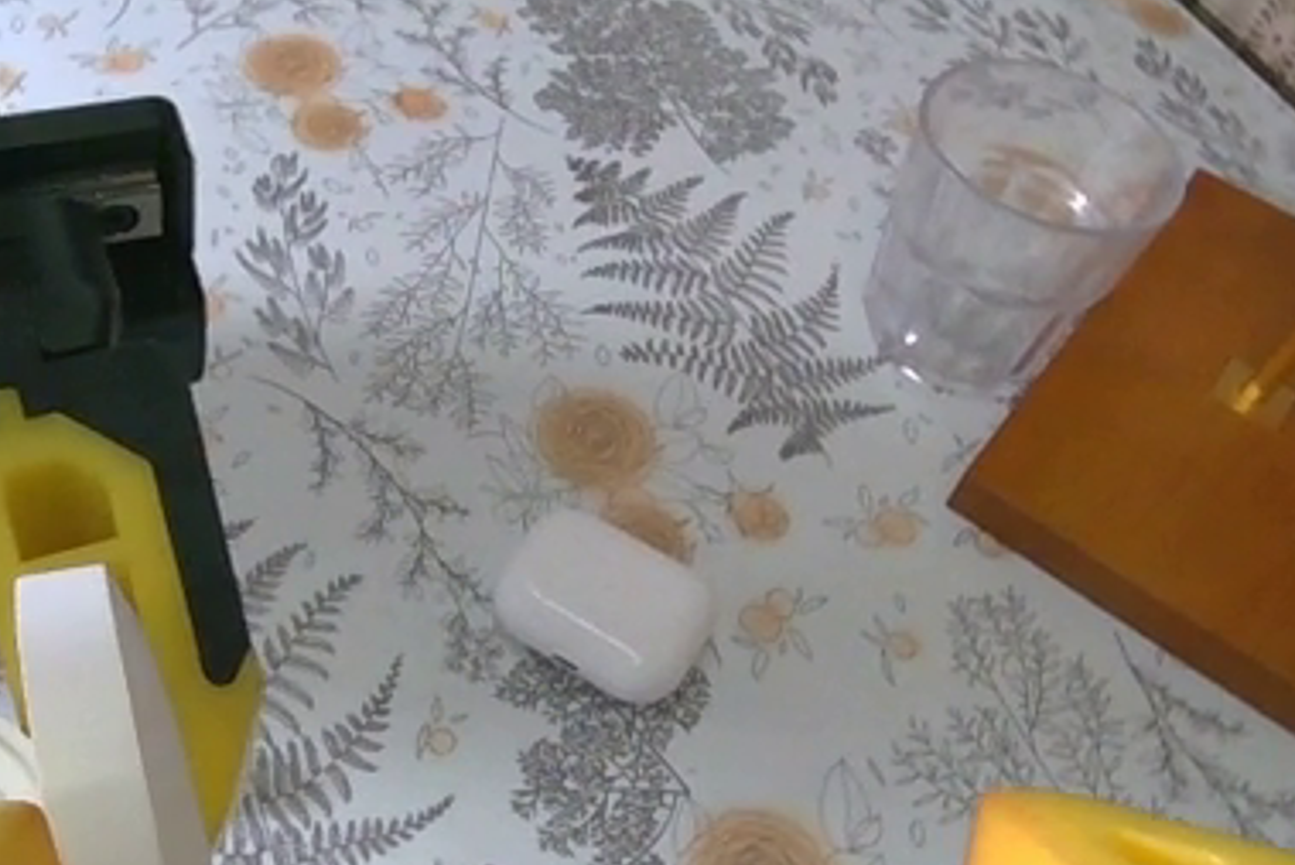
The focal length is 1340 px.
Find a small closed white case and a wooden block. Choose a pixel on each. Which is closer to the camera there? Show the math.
Small closed white case: at (603, 600), depth ≈ 37.3 cm
Wooden block: at (1238, 429), depth ≈ 44.3 cm
Comparison: 37.3 < 44.3
Closer: small closed white case
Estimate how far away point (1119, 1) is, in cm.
64.6
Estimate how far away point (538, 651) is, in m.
0.383
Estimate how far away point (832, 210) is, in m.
0.522
